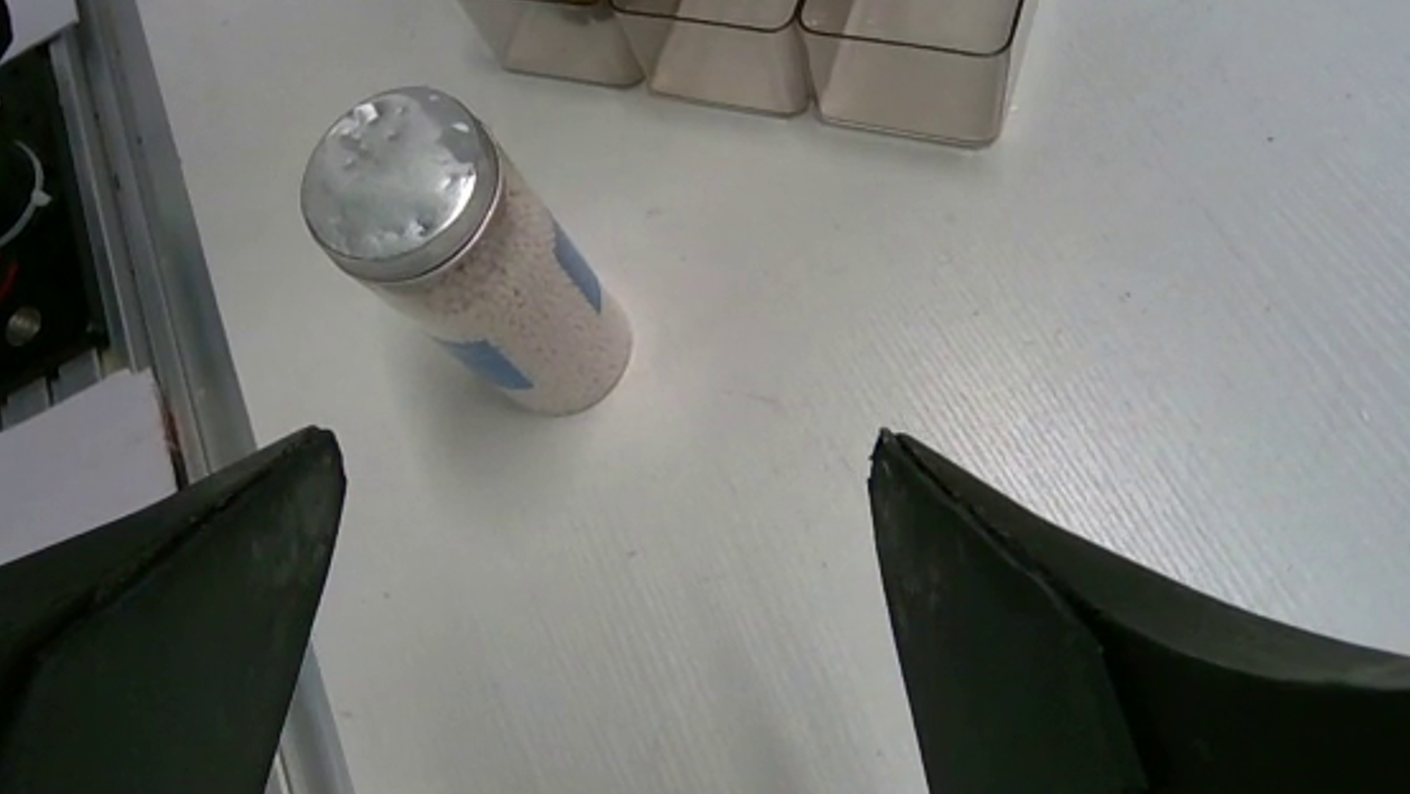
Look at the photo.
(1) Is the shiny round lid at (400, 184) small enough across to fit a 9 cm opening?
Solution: yes
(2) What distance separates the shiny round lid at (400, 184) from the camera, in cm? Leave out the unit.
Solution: 27.8
